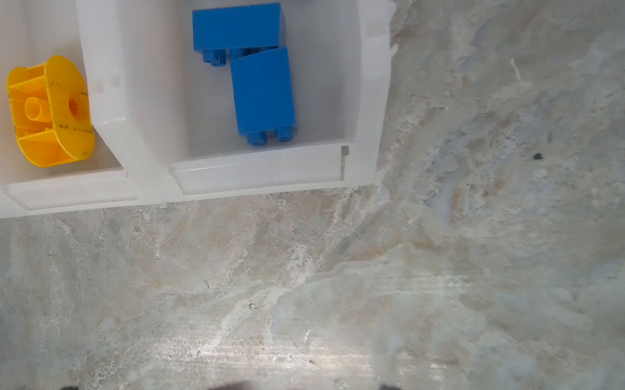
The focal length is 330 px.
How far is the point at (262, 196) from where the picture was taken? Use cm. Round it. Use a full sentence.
The range from the camera to the point at (262, 196) is 22cm.
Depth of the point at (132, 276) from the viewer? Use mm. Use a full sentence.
From the viewpoint of this photo, the point at (132, 276) is 223mm away.
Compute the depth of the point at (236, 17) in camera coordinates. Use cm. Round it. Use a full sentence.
The point at (236, 17) appears at a camera distance of 18cm.
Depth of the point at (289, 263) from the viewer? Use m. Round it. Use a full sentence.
Along the camera's viewing axis, the point at (289, 263) is 0.22m out.
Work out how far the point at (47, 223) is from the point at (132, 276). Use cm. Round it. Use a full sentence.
The distance from the point at (47, 223) to the point at (132, 276) is 9cm.
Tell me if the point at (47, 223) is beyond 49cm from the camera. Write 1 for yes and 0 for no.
0
